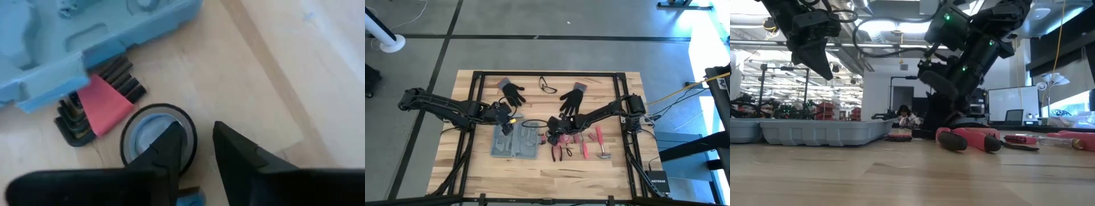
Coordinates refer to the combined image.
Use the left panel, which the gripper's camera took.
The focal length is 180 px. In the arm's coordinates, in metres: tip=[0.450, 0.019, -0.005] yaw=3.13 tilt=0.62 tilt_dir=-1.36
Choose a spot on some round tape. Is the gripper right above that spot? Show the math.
Round tape: pixel (131, 134)
Where the gripper would land: (198, 134)
Gap right in the picture ≈ -0.039 m
Gap up in the picture ≈ 0.000 m
Picture right, in the arm's axes = (cos(yaw), sin(yaw)) = (cos(3.13), sin(3.13)) = (-1.000, 0.012)
Picture up, in the arm's axes = (-sin(yaw), cos(yaw)) = (-0.012, -1.000)
Move = gap right · picture right + gap up · picture up = -0.039 · (-1.000, 0.012) + 0.000 · (-0.012, -1.000) = (0.039, 0.000) m
Target = tip + move = (0.450, 0.019) + (0.039, 0.000) = (0.489, 0.019) m
Distance to move = √(0.039² + 0.000²) = 0.039 m
Lined up (within 0.02 m)? 0.039 ≥ 0.02, so no
